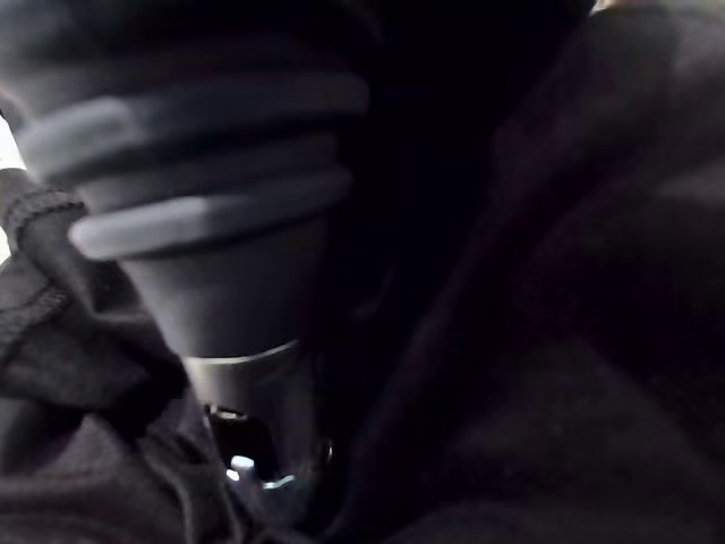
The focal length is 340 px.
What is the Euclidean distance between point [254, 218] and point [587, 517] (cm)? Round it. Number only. 10
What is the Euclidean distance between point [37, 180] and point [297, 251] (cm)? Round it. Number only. 5
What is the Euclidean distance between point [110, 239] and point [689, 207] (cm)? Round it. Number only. 14
